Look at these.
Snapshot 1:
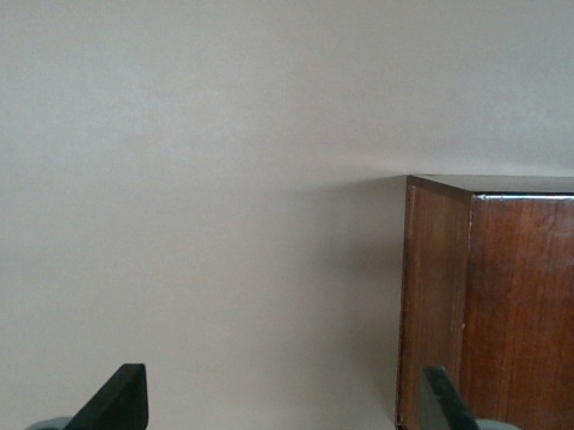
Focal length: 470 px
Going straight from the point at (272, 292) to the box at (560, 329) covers 13.3 inches.
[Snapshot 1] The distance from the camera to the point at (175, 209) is 23.2 inches.
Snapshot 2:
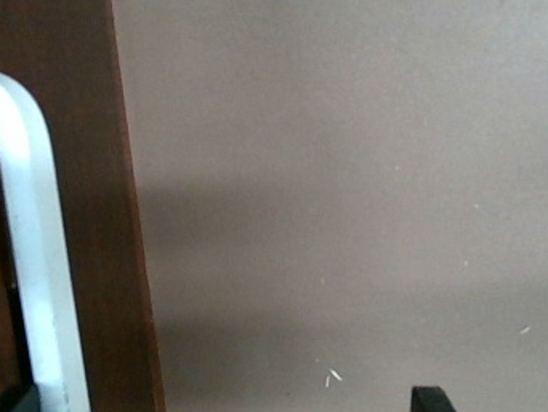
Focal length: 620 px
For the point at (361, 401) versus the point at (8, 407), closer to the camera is the point at (8, 407).
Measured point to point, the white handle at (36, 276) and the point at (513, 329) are 8.7 inches apart.
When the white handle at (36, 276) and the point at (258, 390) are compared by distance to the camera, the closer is the white handle at (36, 276).
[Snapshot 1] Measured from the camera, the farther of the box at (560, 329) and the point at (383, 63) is the point at (383, 63).
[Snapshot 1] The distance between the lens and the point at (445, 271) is 17.1 inches.
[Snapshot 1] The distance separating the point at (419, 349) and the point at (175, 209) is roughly 13.3 inches.
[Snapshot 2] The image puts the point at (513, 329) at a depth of 11.1 inches.
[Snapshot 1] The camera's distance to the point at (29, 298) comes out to 24.0 inches.
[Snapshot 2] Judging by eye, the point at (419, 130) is 10.7 inches from the camera.
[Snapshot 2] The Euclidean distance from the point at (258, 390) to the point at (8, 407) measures 7.2 inches.
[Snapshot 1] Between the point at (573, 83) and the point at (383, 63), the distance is 9.6 inches.
